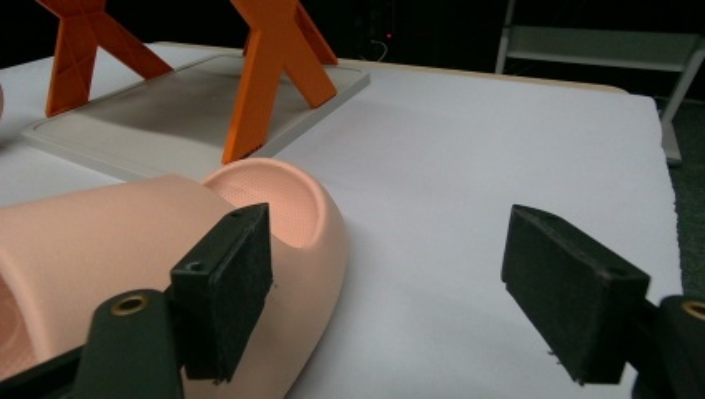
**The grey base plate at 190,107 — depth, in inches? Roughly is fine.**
About 14 in.

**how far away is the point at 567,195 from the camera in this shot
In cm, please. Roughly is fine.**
About 23 cm.

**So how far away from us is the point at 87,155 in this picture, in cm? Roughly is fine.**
About 28 cm.

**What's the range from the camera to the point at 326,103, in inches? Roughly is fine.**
About 13 in.

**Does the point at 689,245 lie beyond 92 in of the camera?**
No.

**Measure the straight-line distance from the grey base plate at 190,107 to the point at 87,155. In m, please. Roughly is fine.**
About 0.10 m.

